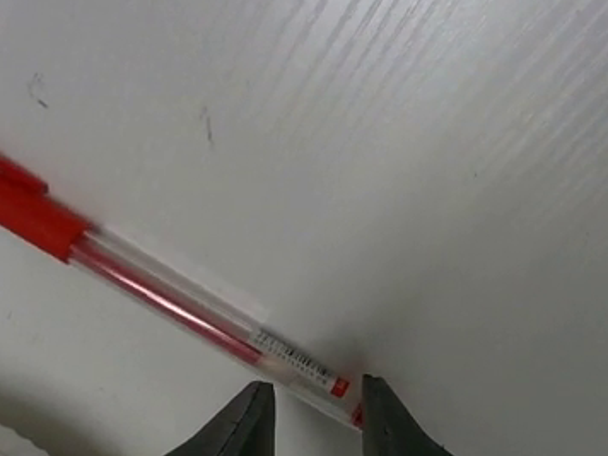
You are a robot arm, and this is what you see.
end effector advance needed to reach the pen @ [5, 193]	4 centimeters
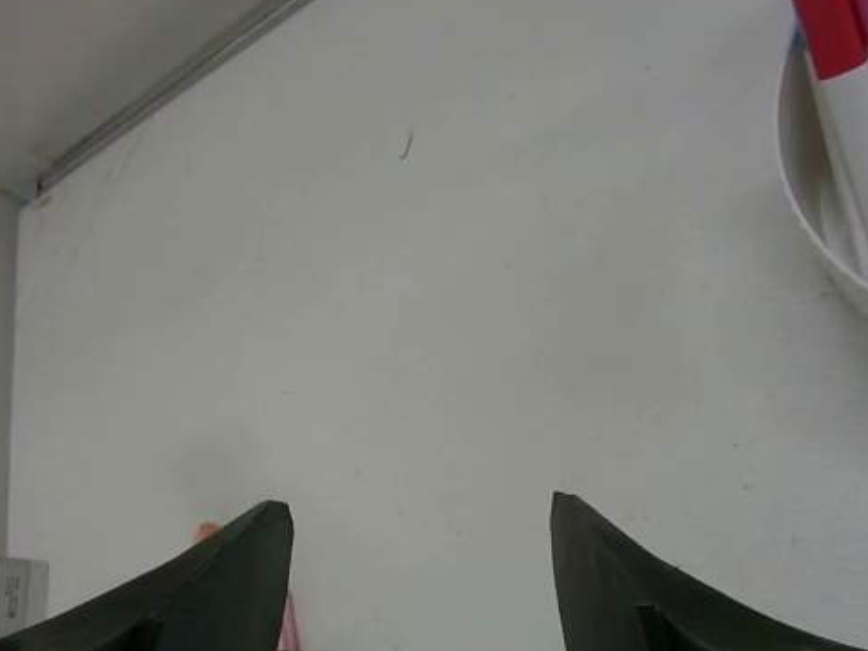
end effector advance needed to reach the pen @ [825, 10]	12 centimeters
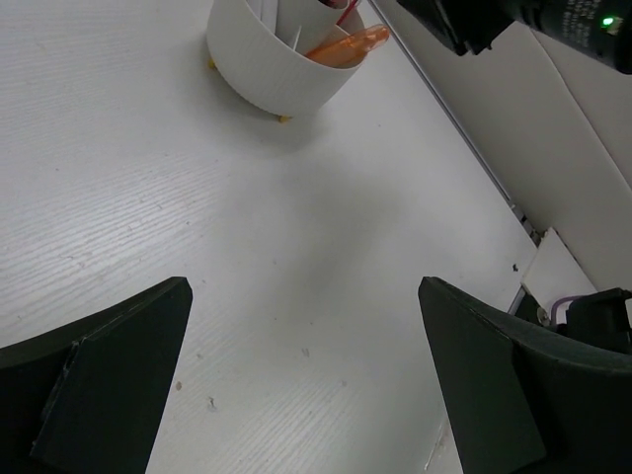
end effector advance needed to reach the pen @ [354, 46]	30 centimeters
